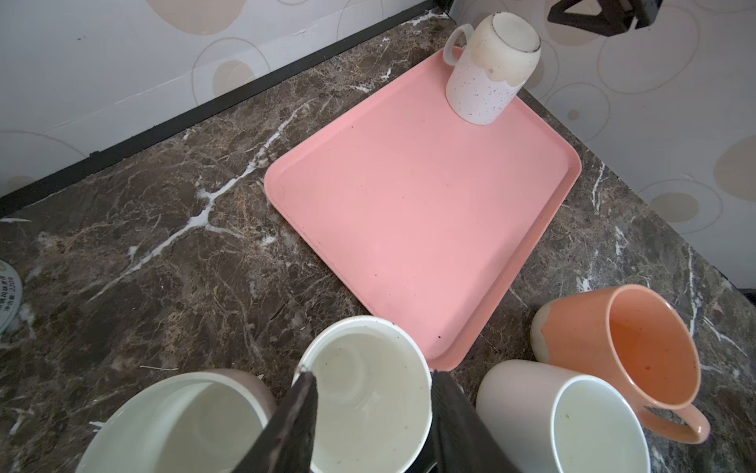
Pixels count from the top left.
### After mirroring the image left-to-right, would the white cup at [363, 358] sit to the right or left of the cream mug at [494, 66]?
Right.

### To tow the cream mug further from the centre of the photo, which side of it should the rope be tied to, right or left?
Right.

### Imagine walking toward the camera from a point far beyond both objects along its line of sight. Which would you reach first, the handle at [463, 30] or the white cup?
The handle.

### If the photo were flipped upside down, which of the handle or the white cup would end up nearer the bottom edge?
The handle.

